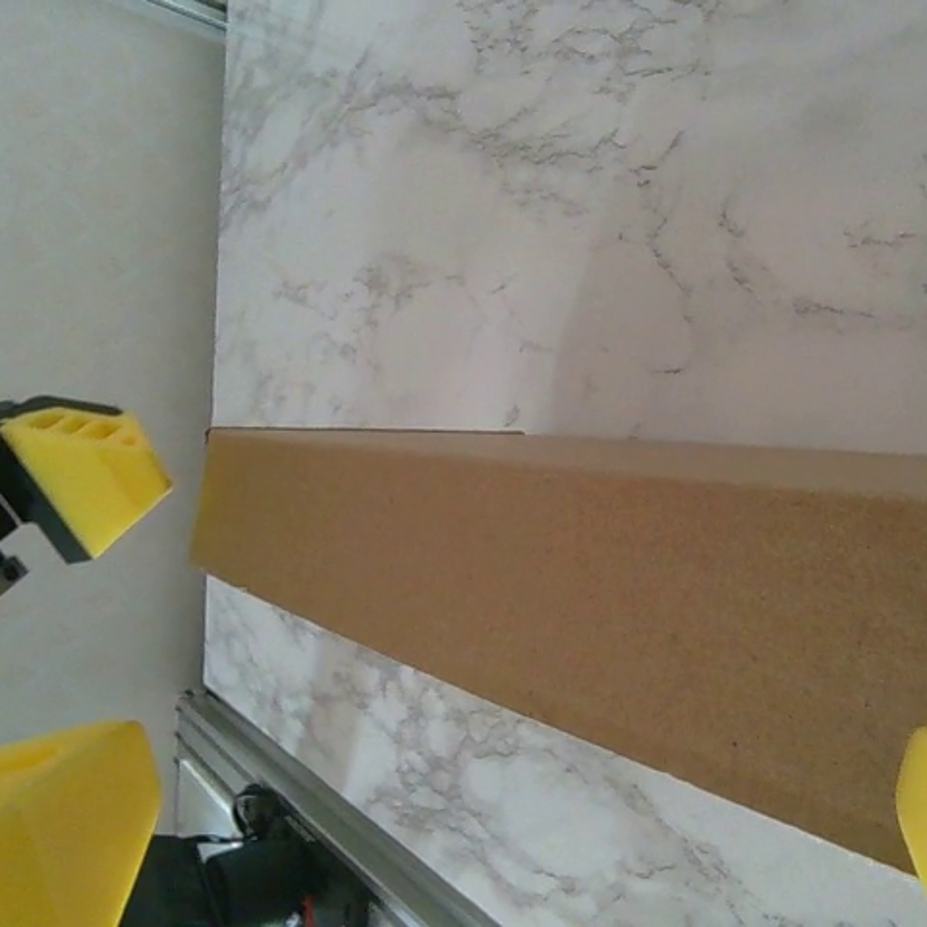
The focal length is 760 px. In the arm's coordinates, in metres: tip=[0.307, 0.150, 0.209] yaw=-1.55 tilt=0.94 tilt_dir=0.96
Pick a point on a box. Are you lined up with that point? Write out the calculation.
Box: pixel (680, 599)
Where the gripper would land if lowered straight down: (706, 713)
Error right in the picture ≈ -0.005 m
Error up in the picture ≈ 0.017 m
Picture right, in the arm's axes = (cos(yaw), sin(yaw)) = (cos(-1.55), sin(-1.55)) = (0.021, -1.000)
Picture up, in the arm's axes = (-sin(yaw), cos(yaw)) = (1.000, 0.021)
Move = error right × picture right + error up × picture up = -0.005 × (0.021, -1.000) + 0.017 × (1.000, 0.021) = (0.017, 0.005) m
New position = tip + move = (0.307, 0.150) + (0.017, 0.005) = (0.324, 0.155) m
Distance to move = √(0.017² + 0.005²) = 0.018 m
Lined up (within 0.02 m)? 0.018 < 0.02, so yes
